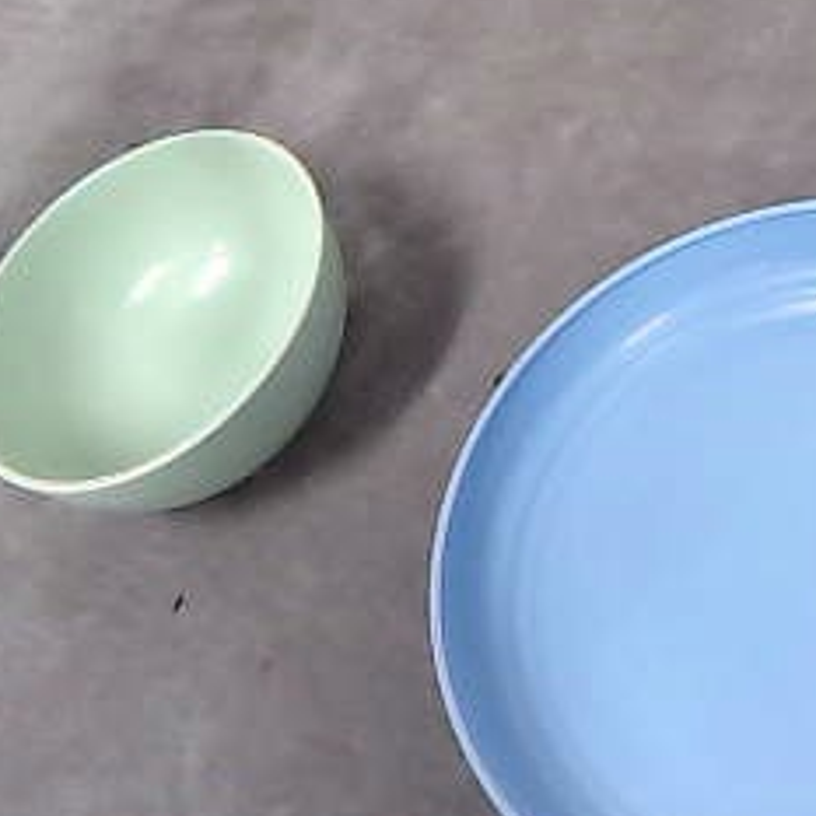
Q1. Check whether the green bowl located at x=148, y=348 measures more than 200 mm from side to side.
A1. No.

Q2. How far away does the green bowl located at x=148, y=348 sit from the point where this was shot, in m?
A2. 0.558 m.

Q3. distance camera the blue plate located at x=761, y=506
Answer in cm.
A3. 42.1 cm.

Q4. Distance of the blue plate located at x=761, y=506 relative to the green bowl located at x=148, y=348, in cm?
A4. 23.6 cm.

